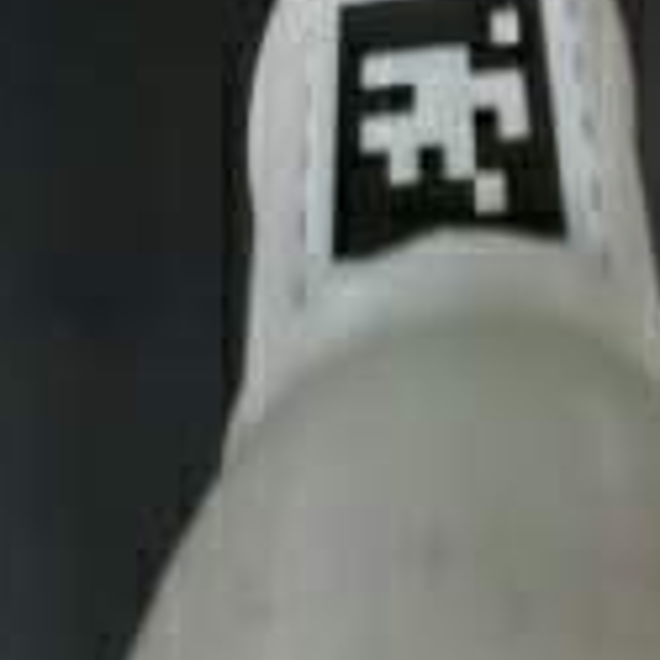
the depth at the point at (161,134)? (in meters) 0.204 meters
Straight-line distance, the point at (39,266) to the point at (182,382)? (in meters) 0.036 meters
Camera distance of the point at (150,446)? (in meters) 0.202 meters
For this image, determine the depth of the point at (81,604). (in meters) 0.199 meters
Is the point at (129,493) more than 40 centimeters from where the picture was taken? no
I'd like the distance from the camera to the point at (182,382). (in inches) 8.0 inches
